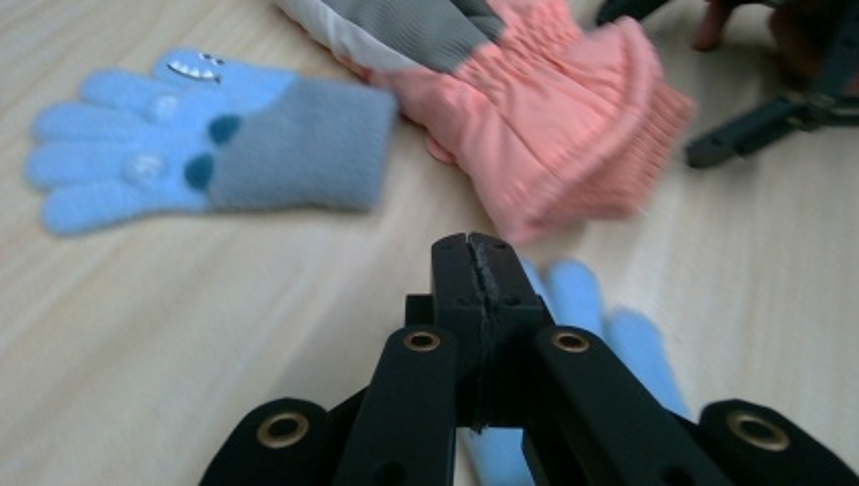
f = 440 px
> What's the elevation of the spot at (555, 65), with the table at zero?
approx. 4.4cm
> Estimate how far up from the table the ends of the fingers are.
approx. 4.8cm
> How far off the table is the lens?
approx. 15.0cm
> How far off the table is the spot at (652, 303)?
approx. 0.0cm
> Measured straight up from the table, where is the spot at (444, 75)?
approx. 3.3cm
